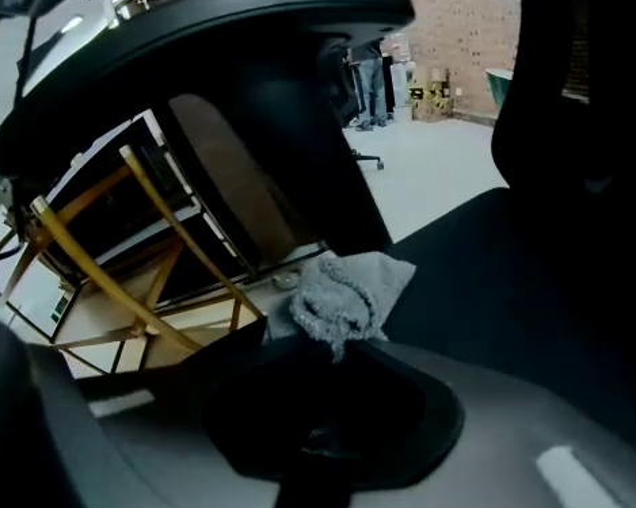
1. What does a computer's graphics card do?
It produces the images that are shown on the screen.
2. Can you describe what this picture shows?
A tilted view of an indoor room shows a crumpled grey cloth near a black gripper, with dark furniture, a wooden frame, and a person standing in the background near a brick wall.
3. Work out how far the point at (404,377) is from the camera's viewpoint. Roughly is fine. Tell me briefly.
I'd estimate 7 cm.
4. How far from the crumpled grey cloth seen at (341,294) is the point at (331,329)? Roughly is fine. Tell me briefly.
Approximately 2 cm.
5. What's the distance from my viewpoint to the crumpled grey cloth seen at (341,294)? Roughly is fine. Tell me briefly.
Its depth is about 11 cm.
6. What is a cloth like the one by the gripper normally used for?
Wiping and cleaning surfaces.
